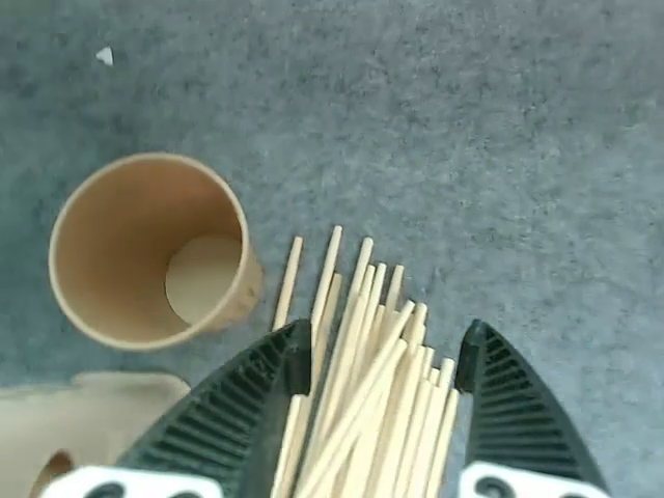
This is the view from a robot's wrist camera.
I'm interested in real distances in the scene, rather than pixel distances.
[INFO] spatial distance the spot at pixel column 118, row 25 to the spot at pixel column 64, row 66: 4.4 cm.
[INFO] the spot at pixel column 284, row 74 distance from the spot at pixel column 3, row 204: 18.9 cm.
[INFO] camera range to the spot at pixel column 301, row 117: 29.1 cm.
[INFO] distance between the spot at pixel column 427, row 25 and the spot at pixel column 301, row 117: 10.3 cm.
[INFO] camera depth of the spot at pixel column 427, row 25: 30.3 cm.
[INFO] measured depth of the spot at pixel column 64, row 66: 30.2 cm.
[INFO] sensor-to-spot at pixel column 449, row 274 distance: 26.5 cm.
